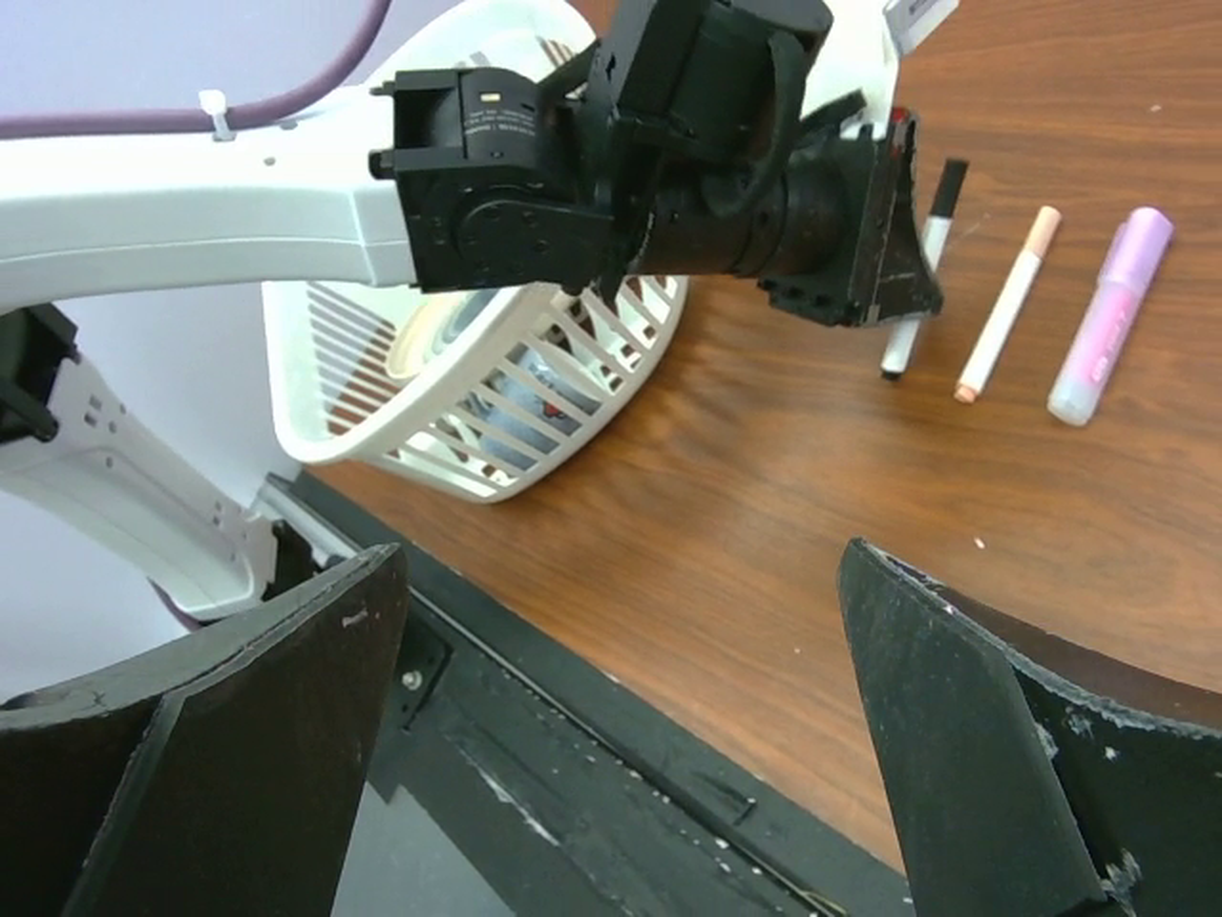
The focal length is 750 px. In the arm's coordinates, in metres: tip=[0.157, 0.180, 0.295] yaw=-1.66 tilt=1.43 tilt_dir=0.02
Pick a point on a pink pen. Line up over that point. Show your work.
Pink pen: pixel (1142, 237)
Spot straight below the gripper: (962, 753)
Offset right in the picture ≈ 0.142 m
Offset up in the picture ≈ 0.231 m
Picture right, in the arm's axes = (cos(yaw), sin(yaw)) = (cos(-1.66), sin(-1.66)) = (-0.089, -0.996)
Picture up, in the arm's axes = (-sin(yaw), cos(yaw)) = (0.996, -0.089)
Move = offset right · picture right + offset up · picture up = 0.142 · (-0.089, -0.996) + 0.231 · (0.996, -0.089) = (0.217, -0.162) m
New position = tip + move = (0.157, 0.180) + (0.217, -0.162) = (0.374, 0.018) m
Distance to move = √(0.217² + (-0.162)²) = 0.271 m
Lined up already (within 0.02 m)? 0.271 ≥ 0.02, so no
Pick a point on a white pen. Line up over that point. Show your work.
White pen: pixel (1028, 262)
Spot straight below the gripper: (962, 753)
Offset right in the picture ≈ 0.091 m
Offset up in the picture ≈ 0.250 m
Picture right, in the arm's axes = (cos(yaw), sin(yaw)) = (cos(-1.66), sin(-1.66)) = (-0.089, -0.996)
Picture up, in the arm's axes = (-sin(yaw), cos(yaw)) = (0.996, -0.089)
Move = offset right · picture right + offset up · picture up = 0.091 · (-0.089, -0.996) + 0.250 · (0.996, -0.089) = (0.241, -0.113) m
New position = tip + move = (0.157, 0.180) + (0.241, -0.113) = (0.398, 0.067) m
Distance to move = √(0.241² + (-0.113)²) = 0.266 m
Lined up already (within 0.02 m)? 0.266 ≥ 0.02, so no
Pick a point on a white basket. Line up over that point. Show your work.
White basket: pixel (489, 409)
Spot straight below the gripper: (962, 753)
Offset right in the picture ≈ -0.237 m
Offset up in the picture ≈ 0.229 m
Picture right, in the arm's axes = (cos(yaw), sin(yaw)) = (cos(-1.66), sin(-1.66)) = (-0.089, -0.996)
Picture up, in the arm's axes = (-sin(yaw), cos(yaw)) = (0.996, -0.089)
Move = offset right · picture right + offset up · picture up = -0.237 · (-0.089, -0.996) + 0.229 · (0.996, -0.089) = (0.249, 0.216) m
New position = tip + move = (0.157, 0.180) + (0.249, 0.216) = (0.406, 0.396) m
Distance to move = √(0.249² + 0.216²) = 0.330 m
Lined up already (within 0.02 m)? 0.330 ≥ 0.02, so no
